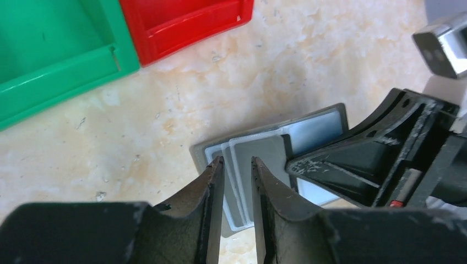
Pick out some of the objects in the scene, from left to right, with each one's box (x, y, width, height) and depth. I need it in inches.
green plastic bin: [0, 0, 139, 130], 7.4 in
red plastic bin: [120, 0, 134, 67], 7.2 in

